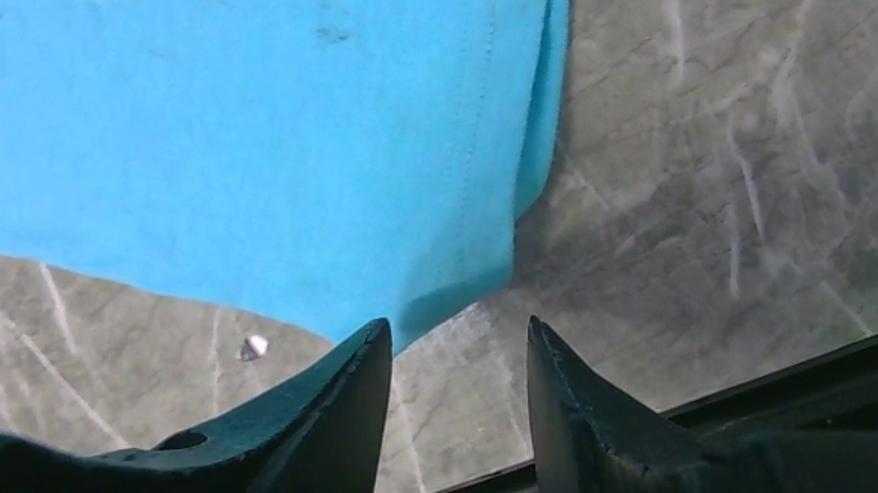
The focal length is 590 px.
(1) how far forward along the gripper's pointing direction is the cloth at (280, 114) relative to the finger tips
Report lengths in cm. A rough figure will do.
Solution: That'd be 5 cm.
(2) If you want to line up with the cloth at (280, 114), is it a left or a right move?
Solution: Left, I think.
